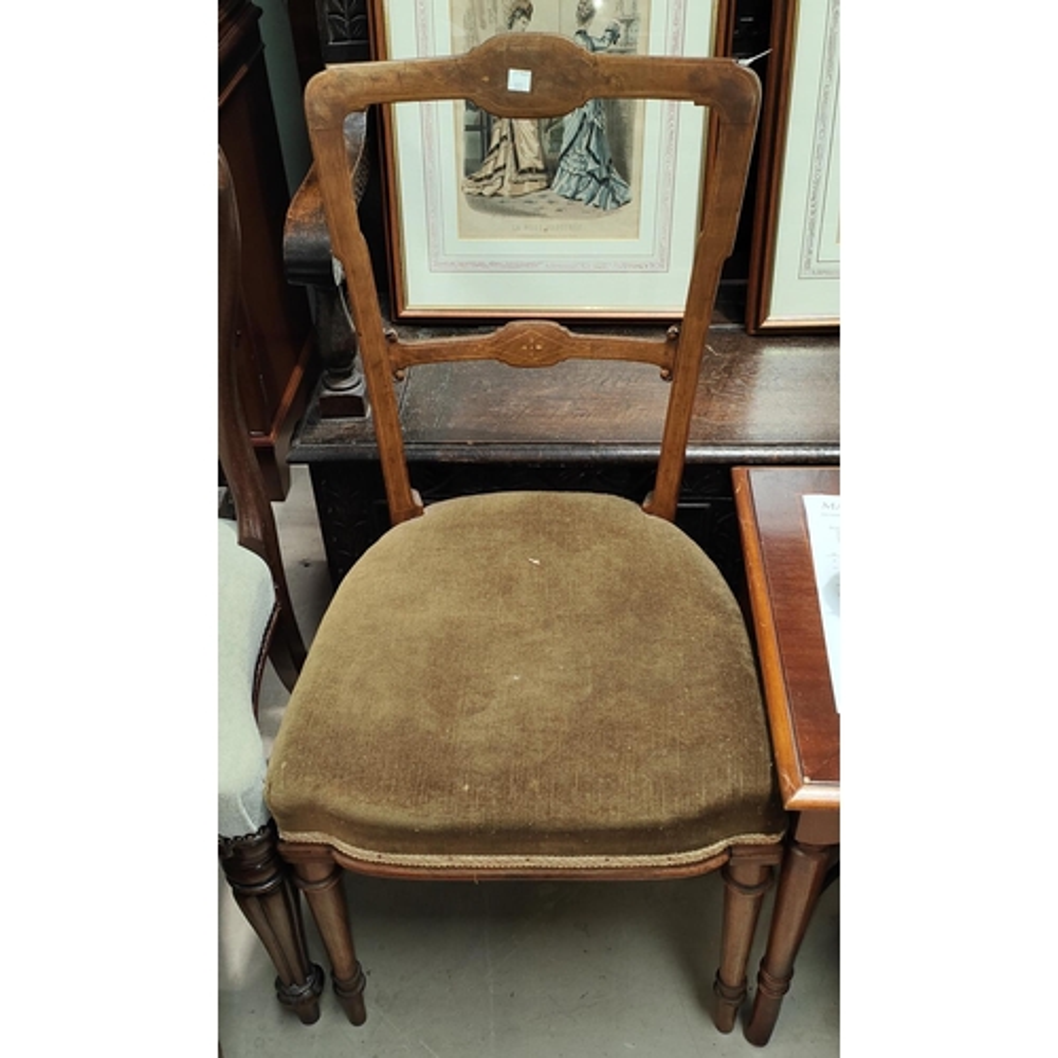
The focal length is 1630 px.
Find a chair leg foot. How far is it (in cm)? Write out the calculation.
Position in the image: (274, 917)
Opposite edges: (242, 836), (314, 1020)
Apparent size = √((314 - 242)² + (1020 - 836)²) = 198 px
Actual size ≈ 18.6 cm
Distance = focal length · actual size / apparent size = 1630 · 18.6 / 198 = 153.1 cm
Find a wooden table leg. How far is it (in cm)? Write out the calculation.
Position in the image: (788, 932)
Opposite edges: (756, 1044), (813, 845)
Apparent size = √((813 - 756)² + (1044 - 845)²) = 207 px
Actual size ≈ 19.3 cm
Distance = focal length · actual size / apparent size = 1630 · 19.3 / 207 = 152.0 cm
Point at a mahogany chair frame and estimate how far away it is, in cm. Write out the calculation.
Position in the image: (534, 348)
Opposite edges: (534, 34), (542, 872)
Apparent size = √((542 - 534)² + (872 - 34)²) = 838 px
Actual size ≈ 76.9 cm
Distance = focal length · actual size / apparent size = 1630 · 76.9 / 838 = 149.6 cm
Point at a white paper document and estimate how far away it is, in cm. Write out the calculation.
Position in the image: (828, 576)
Opposite edges: (822, 496), (838, 712)
Apparent size = √((838 - 822)² + (712 - 496)²) = 217 px
Actual size ≈ 20.5 cm
Distance = focal length · actual size / apparent size = 1630 · 20.5 / 217 = 154.0 cm
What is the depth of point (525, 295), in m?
1.957
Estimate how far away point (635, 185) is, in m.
1.876
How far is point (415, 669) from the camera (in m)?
1.506
